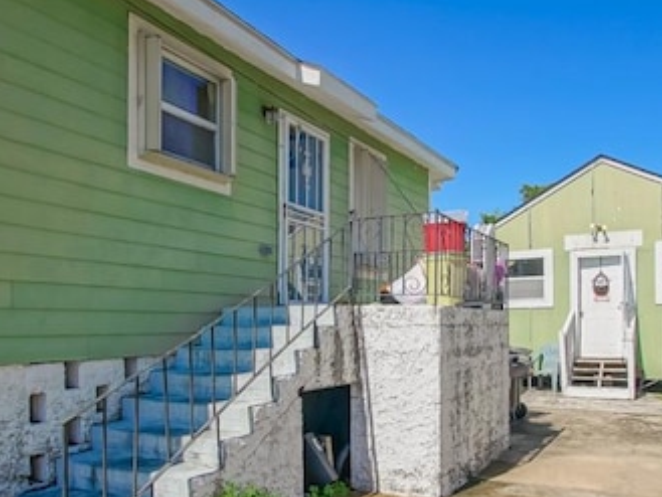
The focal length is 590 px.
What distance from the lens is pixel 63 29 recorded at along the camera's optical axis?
496 centimetres

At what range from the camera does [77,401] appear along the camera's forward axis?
4710mm

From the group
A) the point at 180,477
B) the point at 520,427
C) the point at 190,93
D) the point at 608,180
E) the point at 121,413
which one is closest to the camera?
the point at 180,477

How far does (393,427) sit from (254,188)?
3069 mm

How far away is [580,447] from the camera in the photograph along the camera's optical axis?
745cm

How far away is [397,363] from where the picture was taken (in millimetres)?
5654

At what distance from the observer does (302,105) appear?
304 inches

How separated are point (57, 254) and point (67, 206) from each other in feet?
1.29

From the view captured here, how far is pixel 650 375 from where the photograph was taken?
13.0 metres

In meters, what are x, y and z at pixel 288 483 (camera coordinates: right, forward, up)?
(-0.34, 4.68, -1.93)

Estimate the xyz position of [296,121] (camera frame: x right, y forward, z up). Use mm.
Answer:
(-396, 7580, 1528)

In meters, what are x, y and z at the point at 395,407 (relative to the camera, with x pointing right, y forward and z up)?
(0.64, 5.64, -1.57)

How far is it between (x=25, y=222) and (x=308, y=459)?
129 inches

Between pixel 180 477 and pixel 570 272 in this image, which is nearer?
pixel 180 477

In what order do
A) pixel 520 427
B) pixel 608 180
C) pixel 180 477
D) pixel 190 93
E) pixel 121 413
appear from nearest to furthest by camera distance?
pixel 180 477 → pixel 121 413 → pixel 190 93 → pixel 520 427 → pixel 608 180

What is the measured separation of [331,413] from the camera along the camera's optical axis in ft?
22.3

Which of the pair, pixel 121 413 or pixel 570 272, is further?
pixel 570 272

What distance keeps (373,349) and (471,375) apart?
1.27 m

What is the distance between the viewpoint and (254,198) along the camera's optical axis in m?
6.82

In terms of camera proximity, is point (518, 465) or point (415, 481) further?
point (518, 465)

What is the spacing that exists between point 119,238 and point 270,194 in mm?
2250

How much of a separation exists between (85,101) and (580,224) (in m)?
11.9

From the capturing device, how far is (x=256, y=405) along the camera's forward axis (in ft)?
14.8
